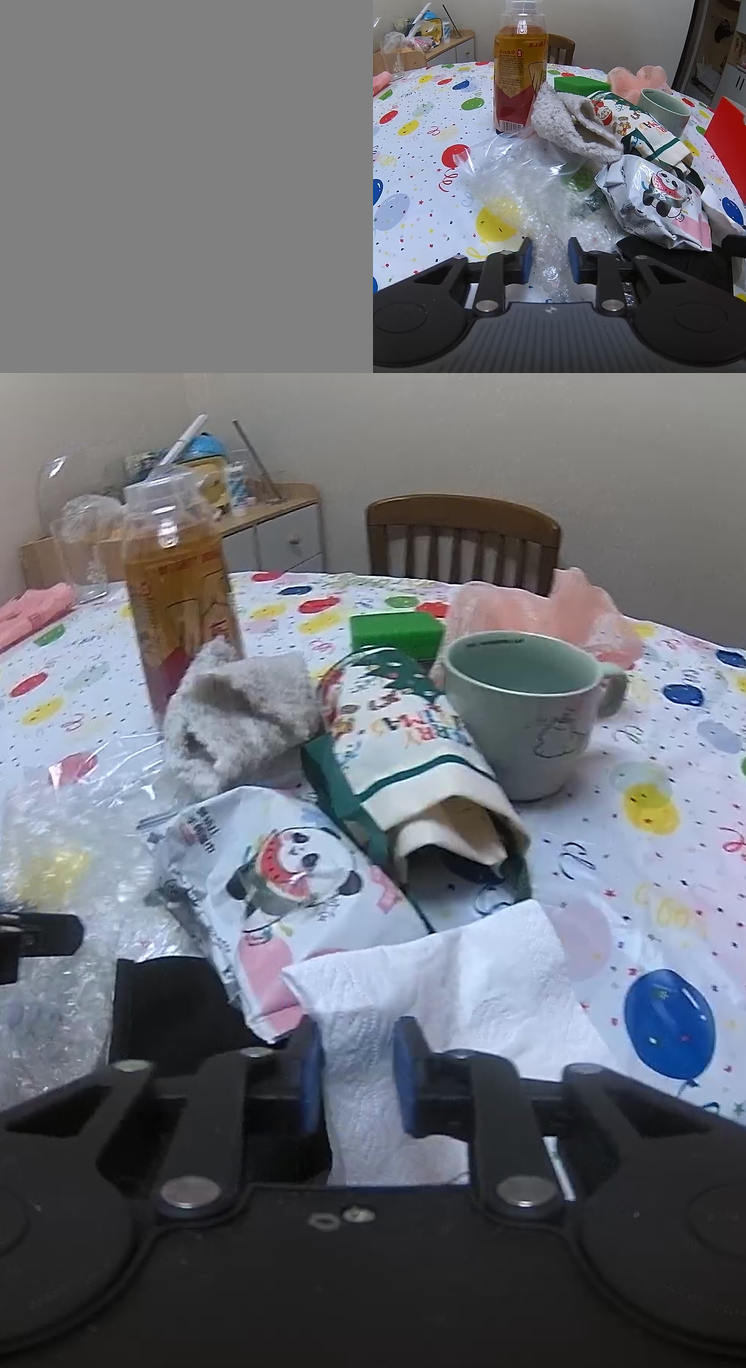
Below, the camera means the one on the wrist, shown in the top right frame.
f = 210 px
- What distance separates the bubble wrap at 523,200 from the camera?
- 20.4 cm
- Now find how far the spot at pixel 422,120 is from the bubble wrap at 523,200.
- 25.9 cm
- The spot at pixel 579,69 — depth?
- 55.9 cm
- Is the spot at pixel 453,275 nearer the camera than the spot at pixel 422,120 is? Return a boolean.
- true
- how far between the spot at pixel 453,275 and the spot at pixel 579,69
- 62.3 cm
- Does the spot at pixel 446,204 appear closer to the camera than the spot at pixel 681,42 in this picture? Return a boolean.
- true
